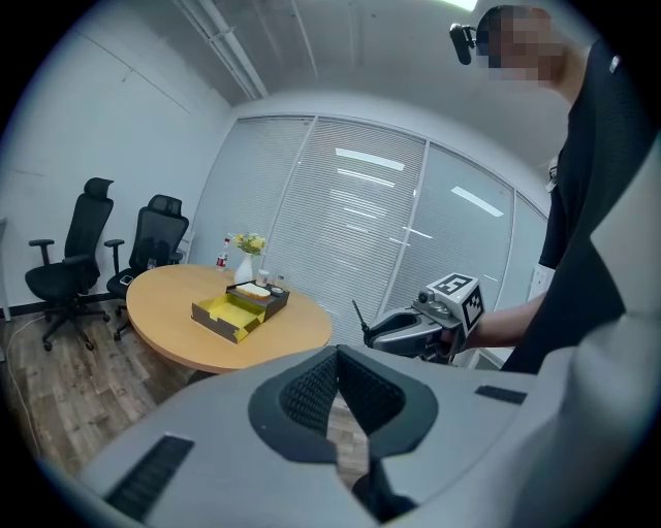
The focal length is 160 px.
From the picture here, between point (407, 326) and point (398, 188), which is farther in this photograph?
point (398, 188)

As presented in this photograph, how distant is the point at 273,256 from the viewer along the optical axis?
1.33 m

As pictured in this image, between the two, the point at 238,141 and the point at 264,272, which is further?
the point at 238,141

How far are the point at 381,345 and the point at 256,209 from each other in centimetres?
153.9

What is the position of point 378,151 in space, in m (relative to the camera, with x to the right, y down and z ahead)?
(0.409, -1.023, 1.181)

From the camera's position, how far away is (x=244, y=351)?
0.37 m

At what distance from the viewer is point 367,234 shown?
3.975 ft

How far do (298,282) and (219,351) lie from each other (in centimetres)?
97.2

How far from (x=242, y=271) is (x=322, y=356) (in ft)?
2.89

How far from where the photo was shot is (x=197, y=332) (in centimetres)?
35.2

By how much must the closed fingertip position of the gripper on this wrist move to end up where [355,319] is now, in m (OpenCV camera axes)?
(0.182, 0.392, 1.124)

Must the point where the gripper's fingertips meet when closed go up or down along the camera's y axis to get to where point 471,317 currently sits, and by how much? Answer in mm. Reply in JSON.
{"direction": "down", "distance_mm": 22}

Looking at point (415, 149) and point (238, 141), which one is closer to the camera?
point (415, 149)

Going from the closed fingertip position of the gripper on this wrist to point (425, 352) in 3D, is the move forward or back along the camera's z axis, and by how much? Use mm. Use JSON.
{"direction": "forward", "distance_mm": 84}

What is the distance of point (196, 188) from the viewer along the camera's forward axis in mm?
1372

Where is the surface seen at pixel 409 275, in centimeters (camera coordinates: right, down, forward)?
(60.7, 8.5, 115.9)

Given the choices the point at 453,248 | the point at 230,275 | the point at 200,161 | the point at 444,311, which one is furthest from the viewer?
the point at 200,161

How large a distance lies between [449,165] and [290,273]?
5.753 ft

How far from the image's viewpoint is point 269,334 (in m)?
0.50

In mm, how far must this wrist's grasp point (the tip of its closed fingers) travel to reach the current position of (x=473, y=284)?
211

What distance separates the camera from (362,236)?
1218mm

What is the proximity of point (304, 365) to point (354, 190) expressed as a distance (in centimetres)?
134.8

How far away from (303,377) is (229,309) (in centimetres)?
63.1

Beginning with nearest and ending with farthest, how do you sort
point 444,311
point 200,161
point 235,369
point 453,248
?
point 444,311 → point 235,369 → point 453,248 → point 200,161

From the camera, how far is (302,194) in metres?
1.28

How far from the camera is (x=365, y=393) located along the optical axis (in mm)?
68

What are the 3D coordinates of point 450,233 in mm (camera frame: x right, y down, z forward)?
(982, -264, 1104)
